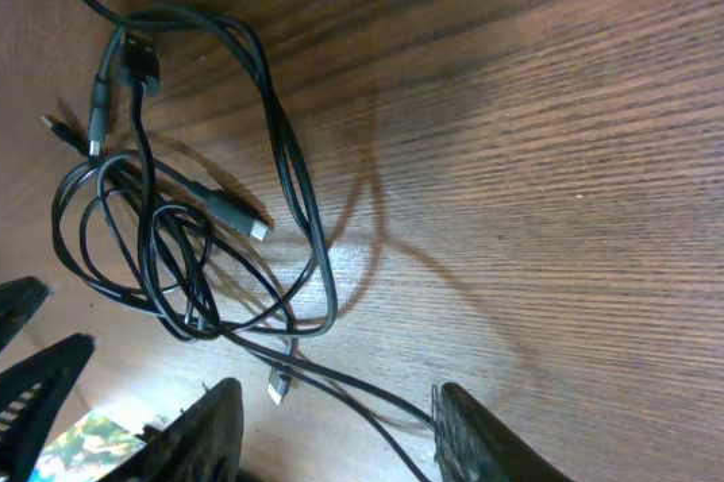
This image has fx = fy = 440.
1. How far is it from the fingertips to the small plug near (x=280, y=378)? Use mm. Number only.
177
